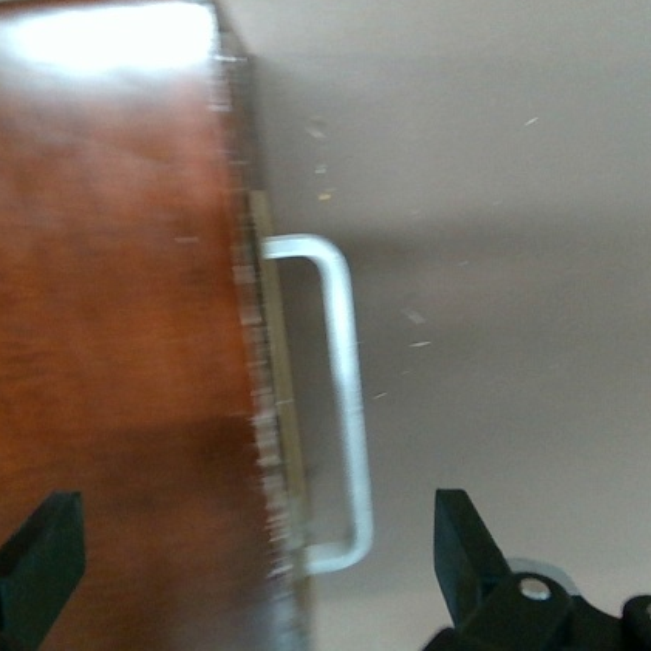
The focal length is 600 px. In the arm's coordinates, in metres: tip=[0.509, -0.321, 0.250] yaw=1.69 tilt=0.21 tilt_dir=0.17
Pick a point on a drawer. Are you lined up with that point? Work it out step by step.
Drawer: pixel (269, 374)
Spot straight below the gripper: (266, 419)
Error right in the image ≈ 0.002 m
Error up in the image ≈ 0.015 m
Image right, in the arm's axes = (cos(yaw), sin(yaw)) = (cos(1.69), sin(1.69)) = (-0.119, 0.993)
Image up, in the arm's axes = (-sin(yaw), cos(yaw)) = (-0.993, -0.119)
Move = error right · image right + error up · image up = 0.002 · (-0.119, 0.993) + 0.015 · (-0.993, -0.119) = (-0.015, 0.000) m
Target = tip + move = (0.509, -0.321) + (-0.015, 0.000) = (0.494, -0.321) m
Distance to move = √((-0.015)² + 0.000²) = 0.015 m
Lined up (within 0.02 m)? 0.015 < 0.02, so yes
